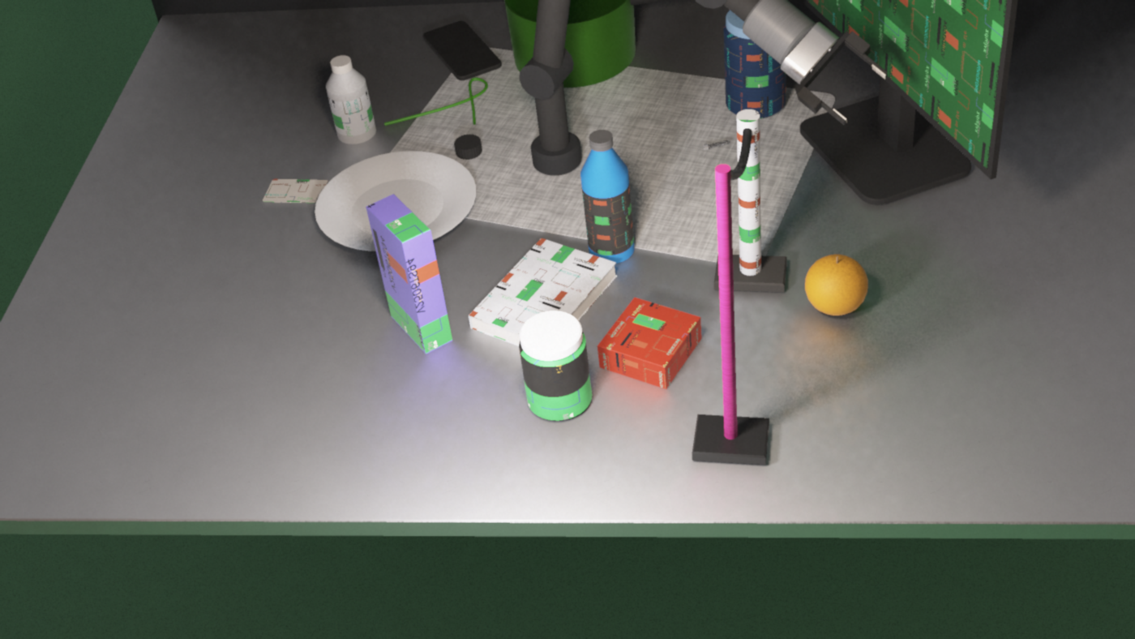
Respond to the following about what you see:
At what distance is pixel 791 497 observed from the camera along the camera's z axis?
168.9 cm

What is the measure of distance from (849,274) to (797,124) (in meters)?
0.42

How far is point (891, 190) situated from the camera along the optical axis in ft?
6.75

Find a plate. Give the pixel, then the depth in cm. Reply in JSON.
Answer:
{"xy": [404, 177], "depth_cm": 219.6}

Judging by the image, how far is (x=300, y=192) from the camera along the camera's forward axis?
2201mm

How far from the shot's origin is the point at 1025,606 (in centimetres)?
247.0

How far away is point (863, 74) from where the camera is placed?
7.520 ft

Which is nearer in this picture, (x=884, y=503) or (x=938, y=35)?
(x=884, y=503)

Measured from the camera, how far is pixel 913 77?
1985 millimetres

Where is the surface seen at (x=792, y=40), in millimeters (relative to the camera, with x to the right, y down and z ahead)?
(279, -346, 1871)

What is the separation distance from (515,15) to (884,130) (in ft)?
1.92

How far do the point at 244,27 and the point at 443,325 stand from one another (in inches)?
36.25

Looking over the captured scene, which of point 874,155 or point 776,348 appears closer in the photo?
point 776,348

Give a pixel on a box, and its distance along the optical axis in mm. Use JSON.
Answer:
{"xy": [409, 272], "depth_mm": 1829}

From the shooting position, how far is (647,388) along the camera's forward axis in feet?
6.03

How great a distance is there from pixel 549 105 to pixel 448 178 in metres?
0.19

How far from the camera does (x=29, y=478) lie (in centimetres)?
182.4

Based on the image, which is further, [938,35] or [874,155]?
[874,155]

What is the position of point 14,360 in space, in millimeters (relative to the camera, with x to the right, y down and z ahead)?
(-728, 54, 1986)
